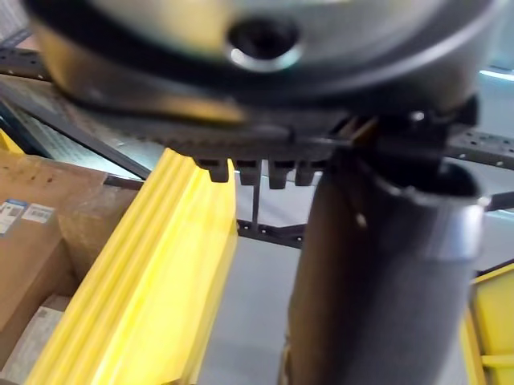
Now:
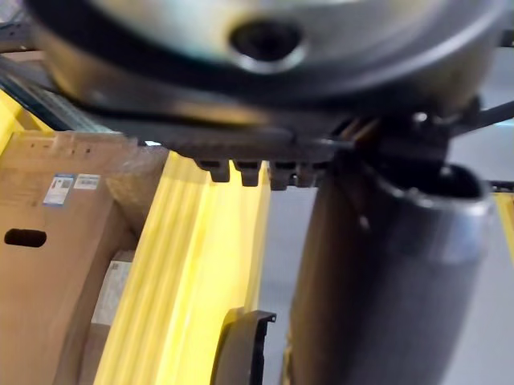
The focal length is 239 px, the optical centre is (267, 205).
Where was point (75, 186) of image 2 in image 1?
[24, 216]
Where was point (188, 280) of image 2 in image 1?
[106, 369]
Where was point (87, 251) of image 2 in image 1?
[16, 292]
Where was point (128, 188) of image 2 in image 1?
[80, 229]
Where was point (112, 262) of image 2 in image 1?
[41, 308]
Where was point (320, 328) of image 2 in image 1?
on the gripper
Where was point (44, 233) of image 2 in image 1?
out of view
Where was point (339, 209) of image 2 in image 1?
on the gripper
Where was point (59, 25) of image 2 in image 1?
on the gripper
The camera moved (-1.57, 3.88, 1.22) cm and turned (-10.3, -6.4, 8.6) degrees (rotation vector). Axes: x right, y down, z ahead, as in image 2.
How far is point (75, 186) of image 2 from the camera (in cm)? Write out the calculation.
In image 1: (24, 216)
Lens distortion: small
With the camera's turn undone = (24, 216) rotated by (10.3, 6.4, -8.6) degrees = (75, 205)
Disparity in y = 205 - 186 = 19 px
Pixels from centre = 205 - 205 = 0 px
Depth = (focal length * move down - pixels from centre * move ahead) / disparity = (239 * 3.88 - 0 * 1.22) / 19 = (927.32 - 0) / 19 = 927.32 / 19 = 48.8 cm
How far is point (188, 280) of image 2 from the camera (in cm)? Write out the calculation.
In image 1: (106, 369)
Lens distortion: small
With the camera's turn undone = (106, 369) rotated by (10.3, 6.4, -8.6) degrees = (174, 322)
Disparity in y = 322 - 280 = 42 px
Pixels from centre = 322 - 205 = 117 px
Depth = (focal length * move down - pixels from centre * move ahead) / disparity = (239 * 3.88 - 117 * 1.22) / 42 = (927.32 - 142.74) / 42 = 784.58 / 42 = 18.7 cm
